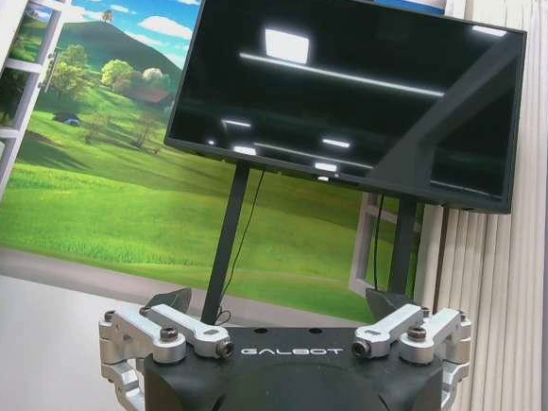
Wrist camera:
From the viewpoint of this photo, the TV located at [341, 94] is 105.8 cm away.
In camera coordinates, the point at [335, 40] has a depth of 109.2 cm.
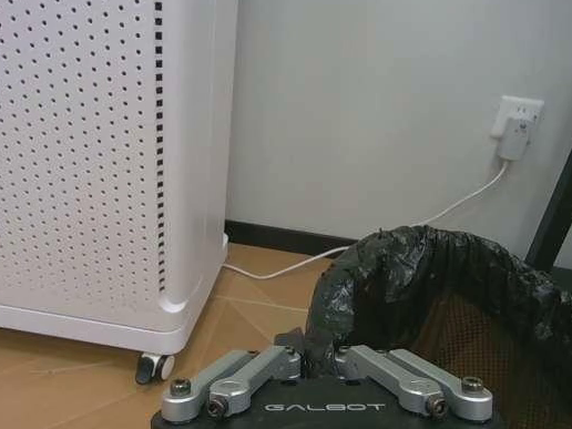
From the viewpoint of this photo, the point at [443, 327] is 27.5 cm away.
In camera coordinates, the bin located at [455, 292] has a depth of 26.9 cm.
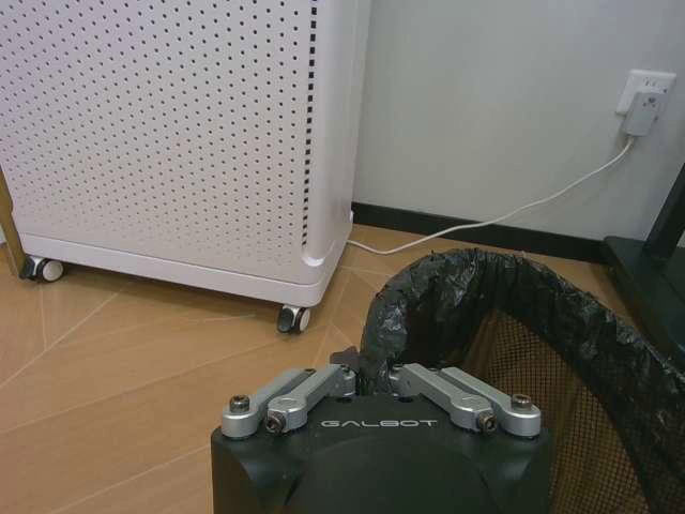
From the viewpoint of this photo, the point at [189, 86] is 55.7 cm away.
In camera coordinates, the point at [259, 156] has a depth of 58.5 cm.
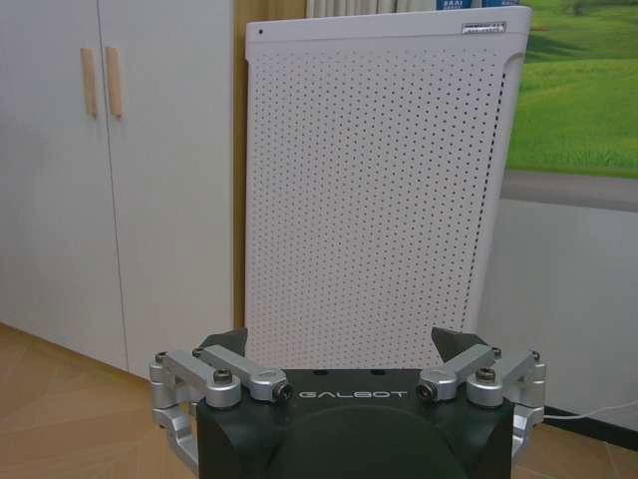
From the viewpoint of this photo, the point at [326, 322] is 92.2 cm away.
In camera coordinates, the white appliance located at [379, 191] has a depth of 80.1 cm.
